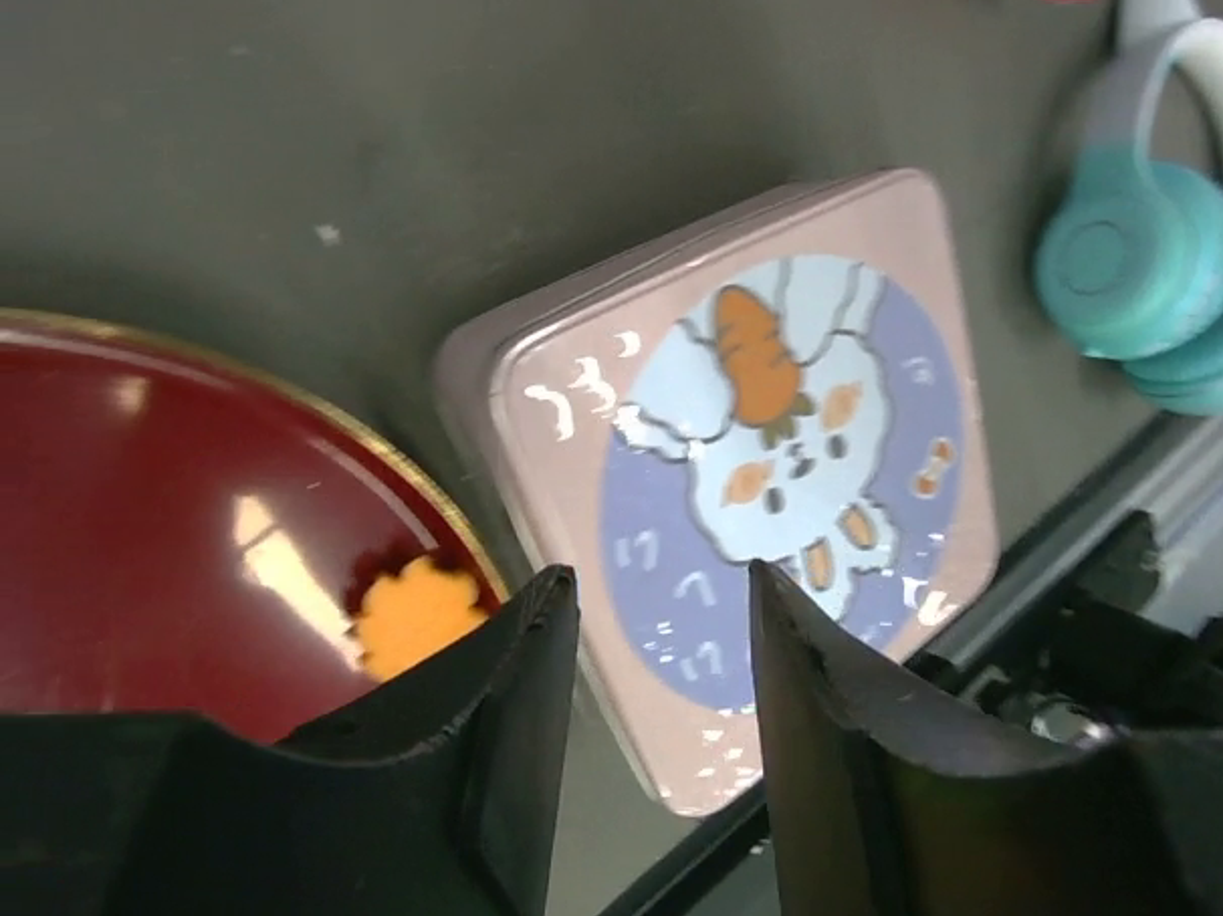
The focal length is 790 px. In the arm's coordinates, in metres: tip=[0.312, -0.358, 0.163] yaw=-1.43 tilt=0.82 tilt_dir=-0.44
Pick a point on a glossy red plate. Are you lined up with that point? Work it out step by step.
Glossy red plate: pixel (204, 519)
Going straight down, the gripper lands at: (503, 489)
Offset right in the picture ≈ -0.077 m
Offset up in the picture ≈ -0.011 m
Picture right, in the arm's axes = (cos(yaw), sin(yaw)) = (cos(-1.43), sin(-1.43)) = (0.140, -0.990)
Picture up, in the arm's axes = (-sin(yaw), cos(yaw)) = (0.990, 0.140)
Move = offset right × picture right + offset up × picture up = -0.077 × (0.140, -0.990) + (-0.011) × (0.990, 0.140) = (-0.022, 0.075) m
Goal = tip + move = (0.312, -0.358) + (-0.022, 0.075) = (0.290, -0.283) m
Distance to move = √((-0.022)² + 0.075²) = 0.078 m
Lined up (within 0.02 m)? 0.078 ≥ 0.02, so no
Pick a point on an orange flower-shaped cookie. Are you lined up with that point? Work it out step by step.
Orange flower-shaped cookie: pixel (418, 610)
Going straight down, the gripper lands at: (503, 489)
Offset right in the picture ≈ -0.018 m
Offset up in the picture ≈ -0.048 m
Picture right, in the arm's axes = (cos(yaw), sin(yaw)) = (cos(-1.43), sin(-1.43)) = (0.140, -0.990)
Picture up, in the arm's axes = (-sin(yaw), cos(yaw)) = (0.990, 0.140)
Move = offset right × picture right + offset up × picture up = -0.018 × (0.140, -0.990) + (-0.048) × (0.990, 0.140) = (-0.050, 0.011) m
Goal = tip + move = (0.312, -0.358) + (-0.050, 0.011) = (0.262, -0.347) m
Distance to move = √((-0.050)² + 0.011²) = 0.051 m
Lined up (within 0.02 m)? 0.051 ≥ 0.02, so no
